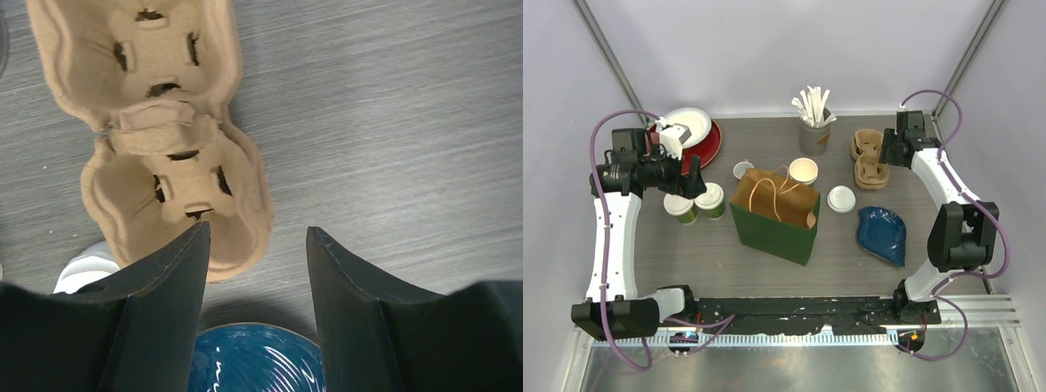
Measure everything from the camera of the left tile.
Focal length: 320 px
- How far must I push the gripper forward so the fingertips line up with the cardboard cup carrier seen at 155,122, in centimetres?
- 5.3 centimetres
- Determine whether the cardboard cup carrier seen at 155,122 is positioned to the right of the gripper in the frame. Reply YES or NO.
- NO
